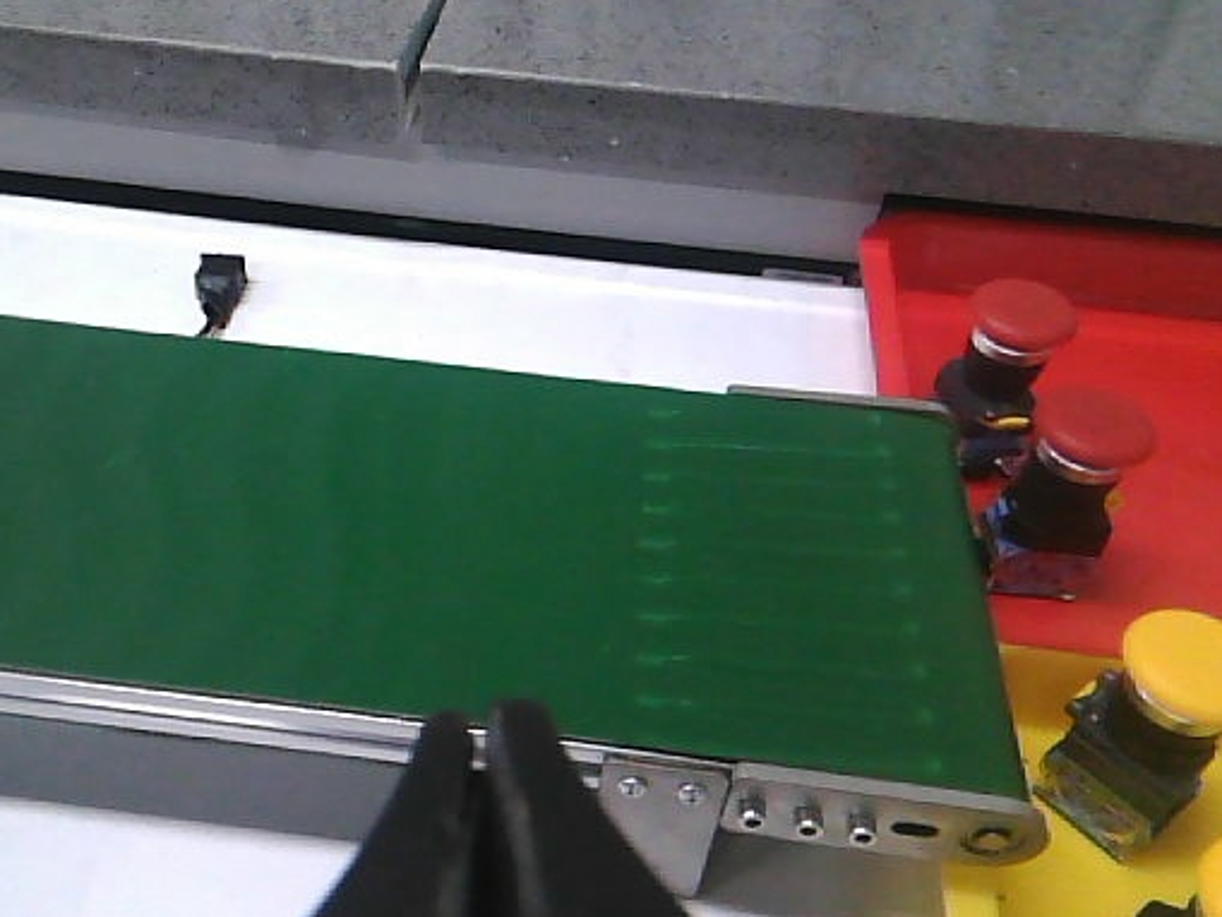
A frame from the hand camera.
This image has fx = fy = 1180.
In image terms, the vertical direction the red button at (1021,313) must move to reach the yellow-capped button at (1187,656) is down.
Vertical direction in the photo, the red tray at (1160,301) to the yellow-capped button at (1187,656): down.
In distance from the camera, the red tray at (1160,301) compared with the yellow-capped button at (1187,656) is farther.
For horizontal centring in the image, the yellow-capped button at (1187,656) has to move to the left.
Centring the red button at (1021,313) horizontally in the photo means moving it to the left.
